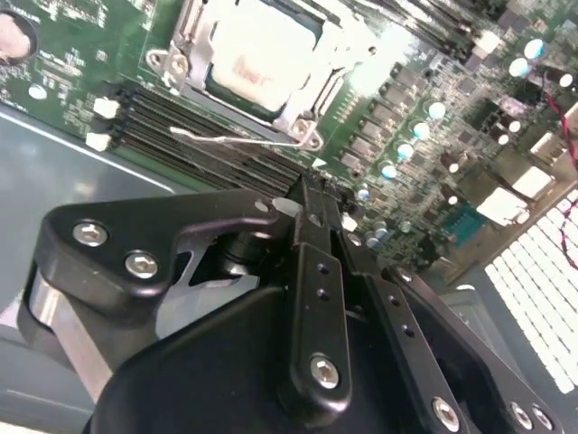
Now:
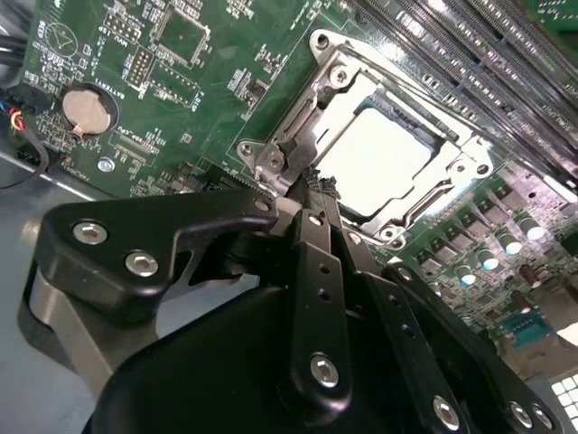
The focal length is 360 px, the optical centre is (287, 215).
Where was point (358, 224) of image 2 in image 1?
[271, 123]
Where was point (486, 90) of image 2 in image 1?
out of view
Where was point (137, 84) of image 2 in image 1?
[47, 5]
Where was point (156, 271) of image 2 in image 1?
on the gripper
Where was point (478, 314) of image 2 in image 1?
[415, 217]
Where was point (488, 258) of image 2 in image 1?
[401, 145]
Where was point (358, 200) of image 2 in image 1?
[263, 93]
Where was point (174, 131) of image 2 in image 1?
[89, 49]
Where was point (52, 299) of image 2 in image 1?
on the gripper
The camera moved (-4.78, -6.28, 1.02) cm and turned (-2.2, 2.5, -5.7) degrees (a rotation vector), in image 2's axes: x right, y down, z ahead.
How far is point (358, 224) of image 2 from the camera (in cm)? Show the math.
In image 1: (271, 123)
Lens distortion: small
Corrected for the turn = (271, 123) rotated by (2.2, -2.5, 5.7) degrees = (265, 106)
Parallax in y = 106 - 224 = -118 px
Pixels from centre = 106 - 215 = -109 px
Depth = (focal length * move down - pixels from centre * move ahead) / parallax = (360 * (-6.28) - (-109) * 1.02) / (-118) = (-2260.8 - (-111.18)) / (-118) = -2149.62 / (-118) = 18.2 cm
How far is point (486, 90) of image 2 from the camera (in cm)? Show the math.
In image 1: out of view, so can't triangulate
Estimated depth: about 14.4 cm
